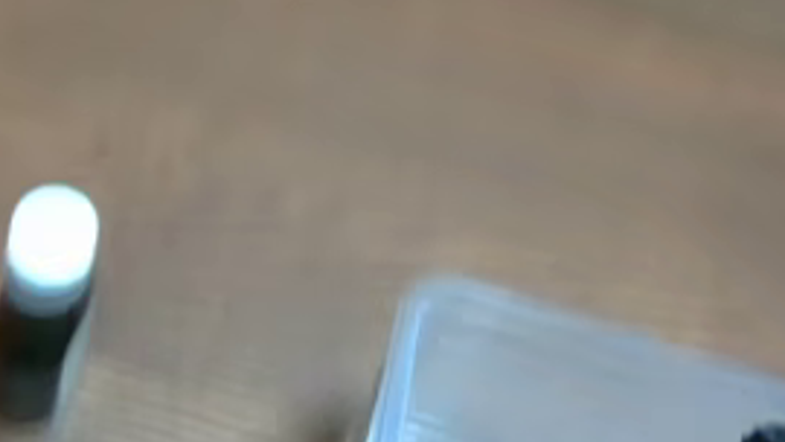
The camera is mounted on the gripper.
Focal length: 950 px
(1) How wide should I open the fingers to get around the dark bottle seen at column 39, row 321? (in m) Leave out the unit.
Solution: 0.031
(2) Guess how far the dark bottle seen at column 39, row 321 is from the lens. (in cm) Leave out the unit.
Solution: 33.2
